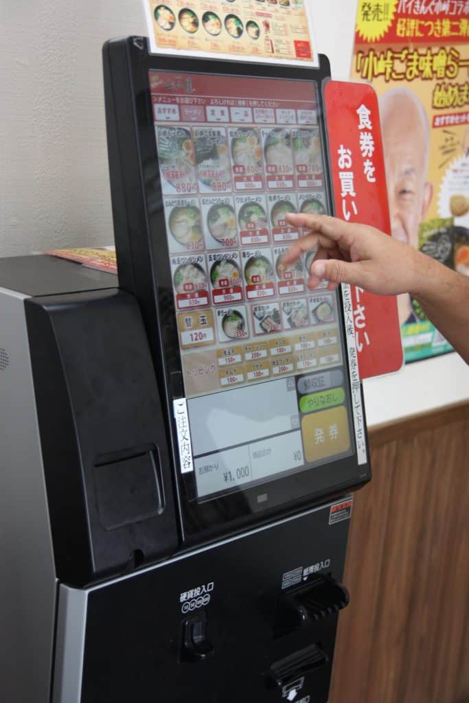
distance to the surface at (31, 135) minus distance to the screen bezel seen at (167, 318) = 1.6 feet
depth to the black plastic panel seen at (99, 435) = 4.7 feet
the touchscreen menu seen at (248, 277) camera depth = 5.2 feet
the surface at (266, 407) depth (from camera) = 5.2 feet
